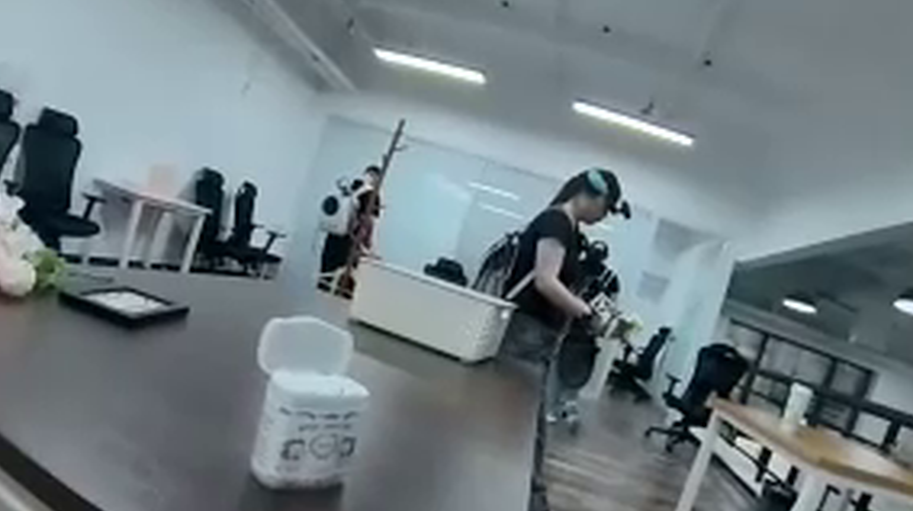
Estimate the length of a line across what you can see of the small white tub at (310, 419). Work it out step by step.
Actual size ≈ 7.4 cm
Edge pixels: (262, 401), (368, 407)
Size in the image = sqrt((368 - 262)^2 + (407 - 401)^2) = 106 px
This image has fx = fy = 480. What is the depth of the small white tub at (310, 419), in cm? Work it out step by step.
Distance = focal length * actual size / size in the image = 480 * 7.4 / 106 = 33.5 cm
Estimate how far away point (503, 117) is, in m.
5.387
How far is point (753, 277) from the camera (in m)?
5.357
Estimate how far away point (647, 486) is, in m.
3.043
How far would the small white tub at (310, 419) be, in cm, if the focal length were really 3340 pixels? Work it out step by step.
Distance = focal length * actual size / size in the image = 3340 * 7.4 / 106 = 233.2 cm
